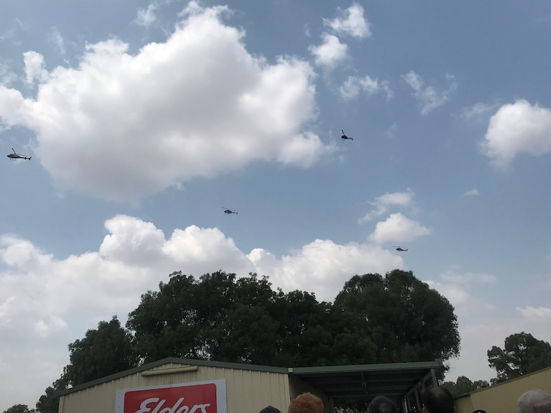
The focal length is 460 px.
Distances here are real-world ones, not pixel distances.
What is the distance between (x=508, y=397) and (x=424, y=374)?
271 cm

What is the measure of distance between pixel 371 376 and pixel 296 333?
61.3 feet

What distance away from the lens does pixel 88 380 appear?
30875 mm

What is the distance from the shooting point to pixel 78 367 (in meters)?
32.1

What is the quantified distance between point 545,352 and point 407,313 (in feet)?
80.5

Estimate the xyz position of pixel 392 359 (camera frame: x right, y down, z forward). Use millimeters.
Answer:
(9519, 12504, 36985)

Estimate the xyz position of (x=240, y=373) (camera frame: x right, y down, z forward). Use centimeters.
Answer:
(-93, 445, 1203)

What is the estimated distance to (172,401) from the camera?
1200 centimetres

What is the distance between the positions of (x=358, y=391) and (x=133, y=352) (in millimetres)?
18735

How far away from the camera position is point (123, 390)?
40.8ft

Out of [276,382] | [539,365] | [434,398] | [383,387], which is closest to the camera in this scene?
[434,398]

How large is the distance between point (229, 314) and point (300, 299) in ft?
21.4

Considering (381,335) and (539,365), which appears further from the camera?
(539,365)

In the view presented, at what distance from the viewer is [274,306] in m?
33.5

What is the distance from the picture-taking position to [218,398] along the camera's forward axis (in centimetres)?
1181

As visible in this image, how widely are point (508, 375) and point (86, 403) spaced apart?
184ft

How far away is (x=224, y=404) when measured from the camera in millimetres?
11748

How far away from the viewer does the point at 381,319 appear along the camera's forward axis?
3990 centimetres

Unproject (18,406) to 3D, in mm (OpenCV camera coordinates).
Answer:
(-39904, 31224, 70538)

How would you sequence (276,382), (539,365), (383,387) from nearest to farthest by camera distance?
(276,382)
(383,387)
(539,365)

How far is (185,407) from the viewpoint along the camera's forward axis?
11.9m

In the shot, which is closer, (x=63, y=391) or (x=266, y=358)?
(x=63, y=391)

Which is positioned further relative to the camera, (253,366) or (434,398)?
(253,366)
